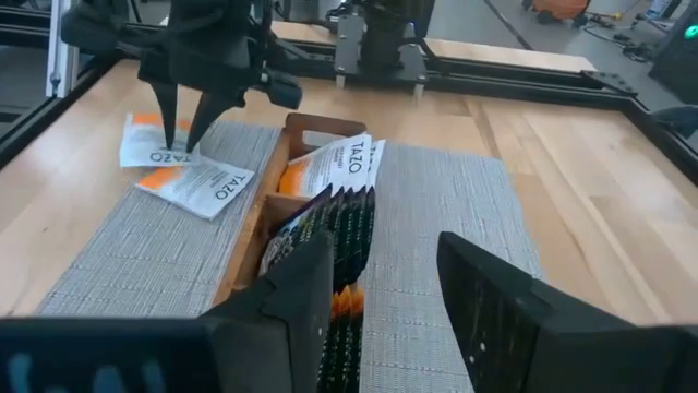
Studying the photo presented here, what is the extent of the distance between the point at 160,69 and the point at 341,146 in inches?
6.11

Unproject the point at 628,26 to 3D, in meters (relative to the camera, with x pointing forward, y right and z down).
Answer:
(3.401, 2.698, -1.619)

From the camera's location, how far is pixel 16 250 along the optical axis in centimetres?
25.8

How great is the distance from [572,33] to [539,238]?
390.2 centimetres

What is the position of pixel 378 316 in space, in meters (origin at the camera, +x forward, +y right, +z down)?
(0.254, 0.021, 0.086)

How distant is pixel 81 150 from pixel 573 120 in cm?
58.7

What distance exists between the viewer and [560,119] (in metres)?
0.48

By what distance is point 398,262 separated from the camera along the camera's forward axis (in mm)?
289

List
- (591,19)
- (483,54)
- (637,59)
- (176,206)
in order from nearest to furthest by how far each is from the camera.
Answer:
(176,206), (483,54), (637,59), (591,19)

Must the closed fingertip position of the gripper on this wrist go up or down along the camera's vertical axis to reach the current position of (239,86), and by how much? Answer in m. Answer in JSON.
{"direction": "up", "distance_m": 0.097}

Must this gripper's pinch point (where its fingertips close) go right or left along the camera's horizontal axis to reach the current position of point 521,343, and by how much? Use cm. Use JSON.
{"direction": "right", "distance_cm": 2.0}

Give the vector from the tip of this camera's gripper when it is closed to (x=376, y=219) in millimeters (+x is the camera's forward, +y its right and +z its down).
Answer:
(210, 14, 4)

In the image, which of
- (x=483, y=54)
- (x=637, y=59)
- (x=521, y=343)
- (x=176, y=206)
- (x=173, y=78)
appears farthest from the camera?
(x=637, y=59)

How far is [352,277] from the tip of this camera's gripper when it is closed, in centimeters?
9.9

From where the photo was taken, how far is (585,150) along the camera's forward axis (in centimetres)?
43.5

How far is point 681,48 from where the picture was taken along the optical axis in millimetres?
2650

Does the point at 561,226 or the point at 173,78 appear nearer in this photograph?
the point at 173,78

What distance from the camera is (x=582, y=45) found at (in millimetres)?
3154

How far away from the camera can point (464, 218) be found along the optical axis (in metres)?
0.33

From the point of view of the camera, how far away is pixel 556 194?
0.37 m

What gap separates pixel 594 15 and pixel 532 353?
4595 millimetres

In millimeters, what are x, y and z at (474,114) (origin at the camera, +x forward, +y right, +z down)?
(467, 165, -106)

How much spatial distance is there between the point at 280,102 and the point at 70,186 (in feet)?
0.64

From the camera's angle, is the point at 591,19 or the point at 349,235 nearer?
the point at 349,235

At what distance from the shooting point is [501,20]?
335.7 centimetres

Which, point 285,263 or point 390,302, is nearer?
point 285,263

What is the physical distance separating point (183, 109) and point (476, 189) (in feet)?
1.09
